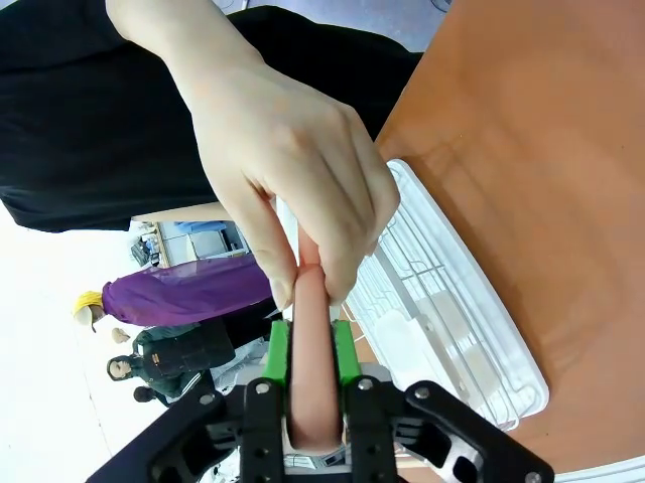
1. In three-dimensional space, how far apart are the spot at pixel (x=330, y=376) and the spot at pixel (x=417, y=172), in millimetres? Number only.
430
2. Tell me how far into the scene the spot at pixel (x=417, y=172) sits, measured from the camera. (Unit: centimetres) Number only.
50.3
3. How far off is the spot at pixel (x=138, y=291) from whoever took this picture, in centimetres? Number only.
205.7
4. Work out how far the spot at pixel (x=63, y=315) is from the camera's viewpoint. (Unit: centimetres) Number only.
358.1
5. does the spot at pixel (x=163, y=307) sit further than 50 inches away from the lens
yep
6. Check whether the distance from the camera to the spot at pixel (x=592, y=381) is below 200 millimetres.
nope
